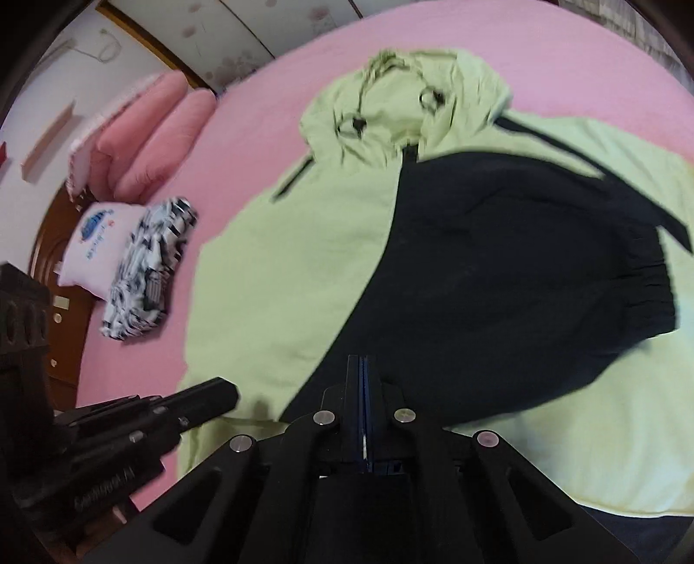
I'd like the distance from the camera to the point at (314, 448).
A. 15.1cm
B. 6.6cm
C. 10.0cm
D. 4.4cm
B. 6.6cm
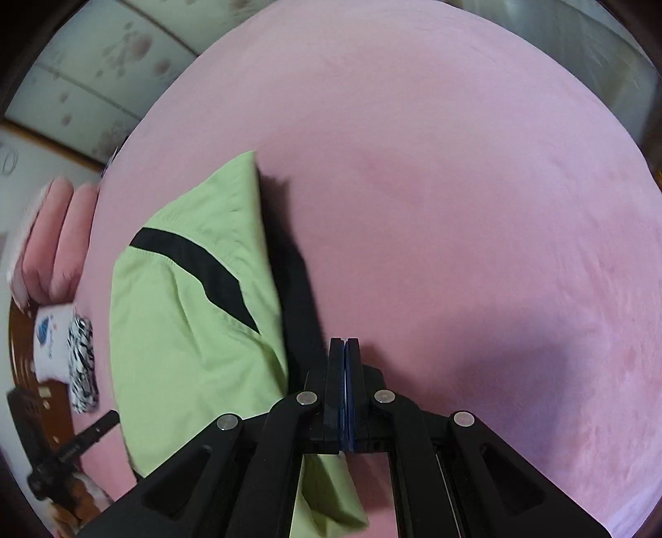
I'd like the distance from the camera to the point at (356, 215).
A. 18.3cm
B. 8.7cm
A. 18.3cm
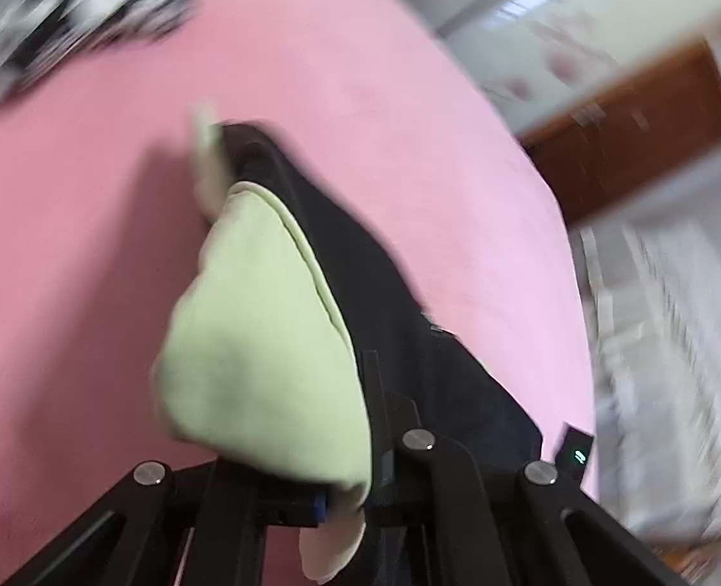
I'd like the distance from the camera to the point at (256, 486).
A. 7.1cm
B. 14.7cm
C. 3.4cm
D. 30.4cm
A. 7.1cm
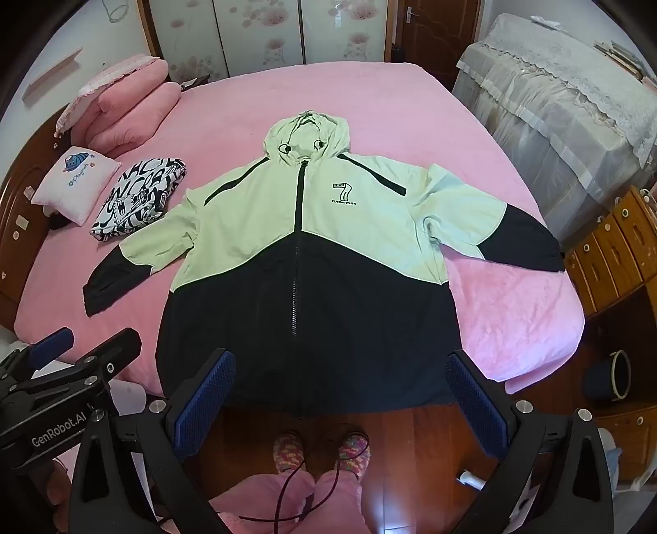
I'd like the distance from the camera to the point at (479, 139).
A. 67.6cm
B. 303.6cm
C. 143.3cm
A. 67.6cm
